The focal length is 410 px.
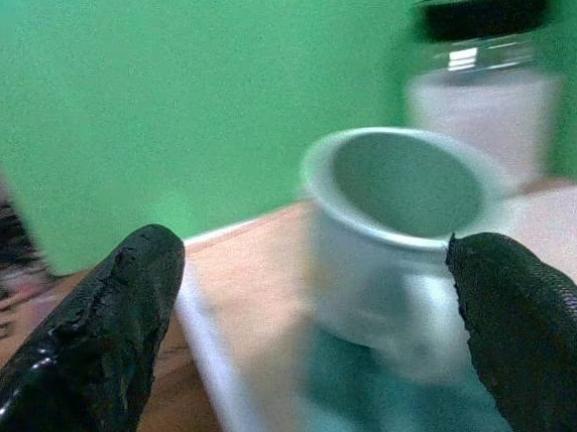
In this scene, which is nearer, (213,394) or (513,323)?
(513,323)

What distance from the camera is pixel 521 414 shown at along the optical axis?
0.242 feet

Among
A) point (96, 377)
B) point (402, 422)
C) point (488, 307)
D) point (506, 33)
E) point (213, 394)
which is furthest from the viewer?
point (506, 33)

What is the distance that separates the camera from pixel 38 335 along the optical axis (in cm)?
6.0

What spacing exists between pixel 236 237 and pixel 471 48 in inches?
9.24

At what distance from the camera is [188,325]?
0.913 feet

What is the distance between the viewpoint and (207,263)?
337 mm

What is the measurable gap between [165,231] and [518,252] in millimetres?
77

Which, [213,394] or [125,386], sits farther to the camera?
[213,394]

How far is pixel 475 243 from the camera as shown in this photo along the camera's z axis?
0.091m

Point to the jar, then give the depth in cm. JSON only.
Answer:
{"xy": [486, 75], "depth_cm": 29.6}

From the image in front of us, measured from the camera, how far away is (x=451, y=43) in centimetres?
28.8

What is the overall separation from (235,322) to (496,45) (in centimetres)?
26.4

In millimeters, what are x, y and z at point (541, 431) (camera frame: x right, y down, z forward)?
(43, 36, 69)

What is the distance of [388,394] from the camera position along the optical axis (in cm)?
18.4

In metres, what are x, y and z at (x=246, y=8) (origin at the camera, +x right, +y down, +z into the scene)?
(-0.033, -0.165, 0.324)

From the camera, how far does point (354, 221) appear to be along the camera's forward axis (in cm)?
16.3

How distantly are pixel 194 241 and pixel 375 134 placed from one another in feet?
0.711

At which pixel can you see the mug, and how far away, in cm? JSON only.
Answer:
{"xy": [400, 241], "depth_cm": 15.2}
